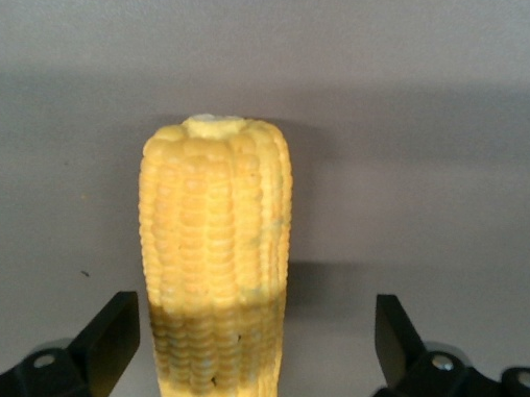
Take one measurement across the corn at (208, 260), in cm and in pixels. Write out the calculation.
True size ≈ 4.5 cm
Edges: (143, 260), (287, 260)
Size in the image = 287 − 143 = 144 px
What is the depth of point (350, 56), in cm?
14.6
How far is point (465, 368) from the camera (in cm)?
10.2
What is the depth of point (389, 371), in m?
0.13
